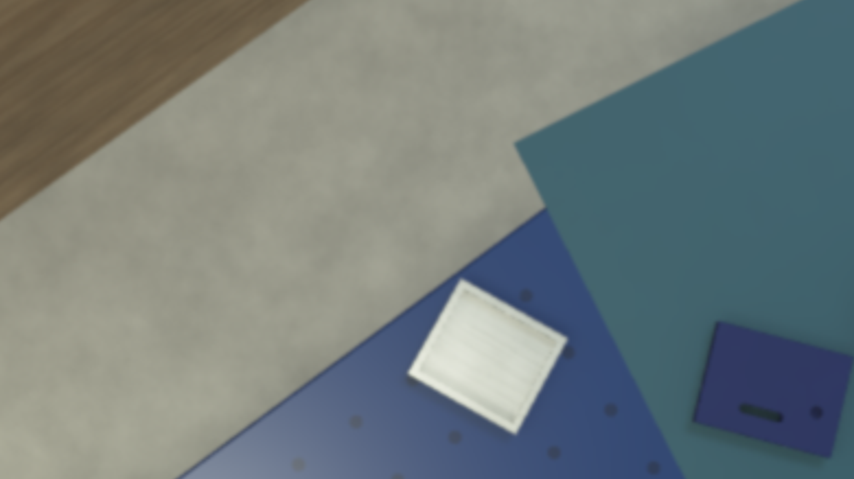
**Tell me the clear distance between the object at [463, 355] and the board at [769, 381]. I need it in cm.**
About 8.5 centimetres.

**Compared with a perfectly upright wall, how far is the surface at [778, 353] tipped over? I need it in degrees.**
About 90°.

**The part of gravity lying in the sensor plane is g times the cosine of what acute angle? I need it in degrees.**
About 85°.

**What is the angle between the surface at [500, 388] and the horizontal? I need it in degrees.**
About 0°.

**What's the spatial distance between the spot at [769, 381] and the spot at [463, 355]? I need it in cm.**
About 18.4 centimetres.

